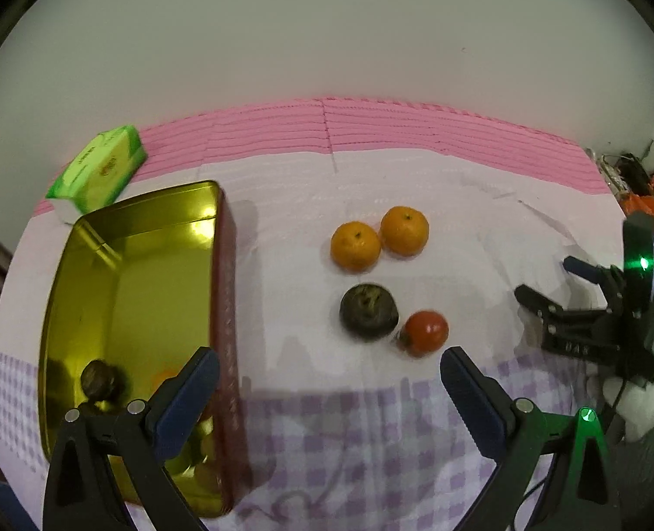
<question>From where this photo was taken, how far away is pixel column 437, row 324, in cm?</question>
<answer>16.1 centimetres</answer>
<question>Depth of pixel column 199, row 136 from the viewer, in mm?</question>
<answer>315 millimetres</answer>
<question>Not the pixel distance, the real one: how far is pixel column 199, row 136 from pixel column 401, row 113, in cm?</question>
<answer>29.5 centimetres</answer>
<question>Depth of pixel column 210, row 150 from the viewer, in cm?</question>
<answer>29.5 centimetres</answer>
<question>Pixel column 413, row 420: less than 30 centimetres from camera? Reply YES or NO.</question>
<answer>YES</answer>
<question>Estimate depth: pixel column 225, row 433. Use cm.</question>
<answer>11.6 centimetres</answer>
